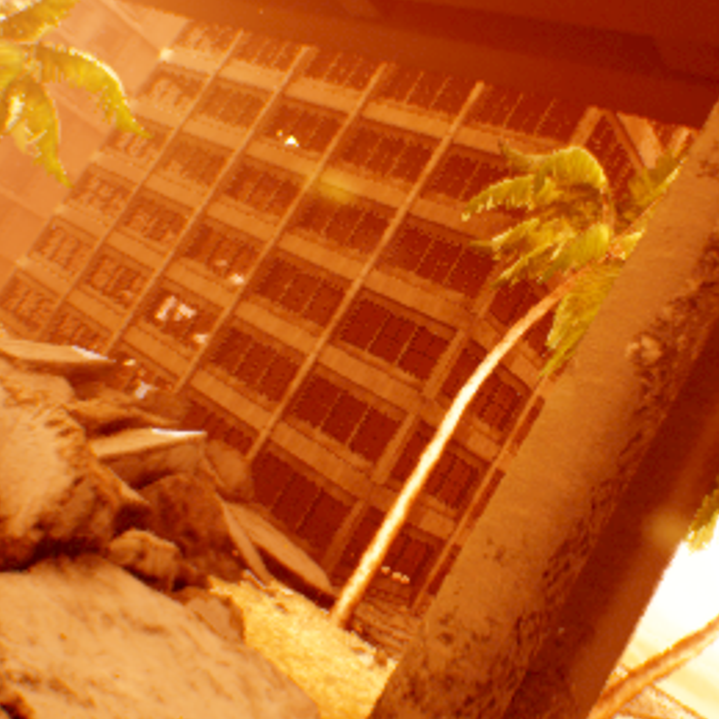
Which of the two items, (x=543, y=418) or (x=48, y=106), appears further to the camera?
(x=48, y=106)

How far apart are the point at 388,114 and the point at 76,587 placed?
2632 cm

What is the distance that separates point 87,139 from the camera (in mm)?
56166

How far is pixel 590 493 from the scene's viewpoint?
37.5ft

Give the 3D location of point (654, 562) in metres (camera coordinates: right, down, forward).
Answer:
(4.78, 3.24, 13.71)

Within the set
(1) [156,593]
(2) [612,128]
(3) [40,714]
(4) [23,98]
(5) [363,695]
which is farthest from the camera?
(2) [612,128]

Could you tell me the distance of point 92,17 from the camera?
53.7 meters

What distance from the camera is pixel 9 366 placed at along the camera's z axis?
2255 centimetres

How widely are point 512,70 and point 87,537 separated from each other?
18904mm

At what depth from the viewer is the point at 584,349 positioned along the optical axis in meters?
11.9

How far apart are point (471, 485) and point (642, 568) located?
56.1 ft

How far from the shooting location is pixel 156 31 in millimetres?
56332

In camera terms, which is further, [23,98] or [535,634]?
[23,98]

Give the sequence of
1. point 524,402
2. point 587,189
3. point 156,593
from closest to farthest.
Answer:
1. point 156,593
2. point 587,189
3. point 524,402

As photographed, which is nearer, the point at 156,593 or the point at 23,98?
the point at 156,593

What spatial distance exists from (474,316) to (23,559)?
62.5ft

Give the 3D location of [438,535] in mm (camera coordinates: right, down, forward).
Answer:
(2876, 5920, 30062)

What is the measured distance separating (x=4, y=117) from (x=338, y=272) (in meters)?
11.3

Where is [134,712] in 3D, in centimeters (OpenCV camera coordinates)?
(-206, 335, 892)

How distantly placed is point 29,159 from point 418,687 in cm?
4980

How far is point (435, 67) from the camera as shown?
27.9 metres

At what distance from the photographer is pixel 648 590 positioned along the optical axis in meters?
13.9

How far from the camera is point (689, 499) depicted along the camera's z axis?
45.3ft
